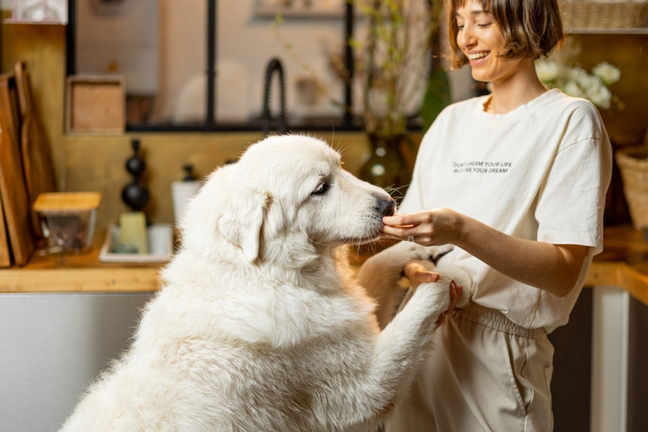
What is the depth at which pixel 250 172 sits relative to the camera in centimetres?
161

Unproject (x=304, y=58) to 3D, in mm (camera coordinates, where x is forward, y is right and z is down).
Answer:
(6130, -139, -1117)

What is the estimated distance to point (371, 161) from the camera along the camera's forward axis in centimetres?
332

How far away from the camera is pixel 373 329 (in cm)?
175

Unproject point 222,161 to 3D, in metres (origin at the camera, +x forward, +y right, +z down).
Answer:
(3.55, -0.42, -0.22)

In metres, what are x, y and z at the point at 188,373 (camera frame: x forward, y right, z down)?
(1.55, -0.24, 0.28)

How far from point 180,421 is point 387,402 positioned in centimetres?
41

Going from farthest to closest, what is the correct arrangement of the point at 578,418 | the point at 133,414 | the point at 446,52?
the point at 578,418
the point at 446,52
the point at 133,414

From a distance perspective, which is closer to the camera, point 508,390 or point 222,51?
point 508,390

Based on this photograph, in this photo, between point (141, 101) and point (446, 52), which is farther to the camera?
point (141, 101)

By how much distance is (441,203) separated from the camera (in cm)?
186

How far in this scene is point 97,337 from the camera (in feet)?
9.29

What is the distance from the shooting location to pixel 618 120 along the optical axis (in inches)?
140

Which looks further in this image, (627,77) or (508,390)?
(627,77)

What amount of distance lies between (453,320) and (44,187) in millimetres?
2083

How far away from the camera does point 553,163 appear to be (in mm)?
1688

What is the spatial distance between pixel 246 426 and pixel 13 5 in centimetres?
222

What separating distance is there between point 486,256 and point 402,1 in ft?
6.69

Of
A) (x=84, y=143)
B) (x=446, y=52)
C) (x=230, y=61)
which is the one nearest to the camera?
(x=446, y=52)

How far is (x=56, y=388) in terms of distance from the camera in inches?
112

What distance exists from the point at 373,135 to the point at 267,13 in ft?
9.63

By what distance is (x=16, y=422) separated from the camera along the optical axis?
2.82 metres

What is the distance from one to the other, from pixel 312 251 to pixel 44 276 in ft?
4.66
